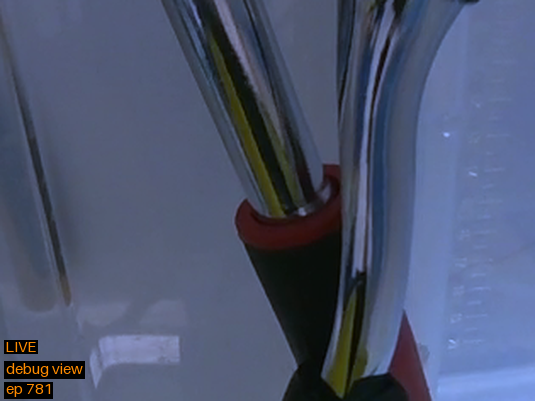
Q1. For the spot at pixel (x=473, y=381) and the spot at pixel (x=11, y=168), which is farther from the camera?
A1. The spot at pixel (x=473, y=381)

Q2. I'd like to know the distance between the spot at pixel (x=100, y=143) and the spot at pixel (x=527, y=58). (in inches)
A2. Roughly 4.3 inches

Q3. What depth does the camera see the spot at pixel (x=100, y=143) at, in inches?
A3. Roughly 6.5 inches

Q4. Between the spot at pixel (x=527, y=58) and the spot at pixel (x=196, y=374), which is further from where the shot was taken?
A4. The spot at pixel (x=196, y=374)

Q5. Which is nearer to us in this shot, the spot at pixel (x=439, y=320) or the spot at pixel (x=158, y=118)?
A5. The spot at pixel (x=158, y=118)

